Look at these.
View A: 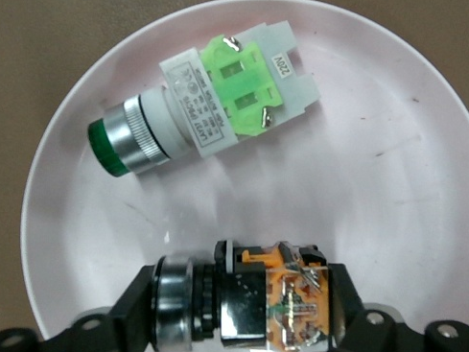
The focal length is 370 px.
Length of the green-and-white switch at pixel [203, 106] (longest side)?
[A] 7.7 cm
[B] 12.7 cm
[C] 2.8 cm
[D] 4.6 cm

A

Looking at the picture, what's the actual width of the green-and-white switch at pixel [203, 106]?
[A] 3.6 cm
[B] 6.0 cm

A

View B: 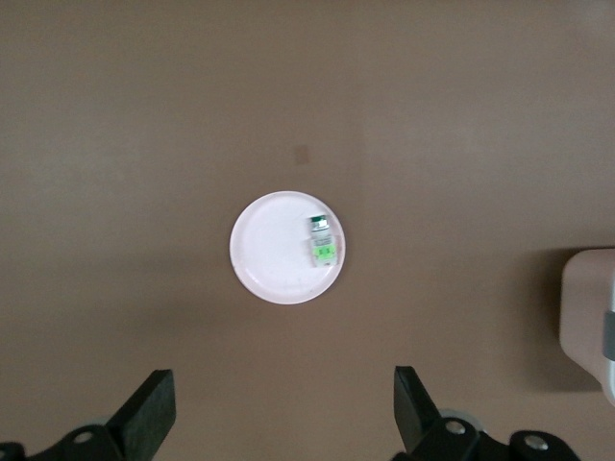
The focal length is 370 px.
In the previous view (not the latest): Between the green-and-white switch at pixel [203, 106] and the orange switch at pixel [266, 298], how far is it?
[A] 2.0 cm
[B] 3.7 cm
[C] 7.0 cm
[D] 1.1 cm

C

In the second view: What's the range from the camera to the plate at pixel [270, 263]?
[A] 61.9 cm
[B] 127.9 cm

A

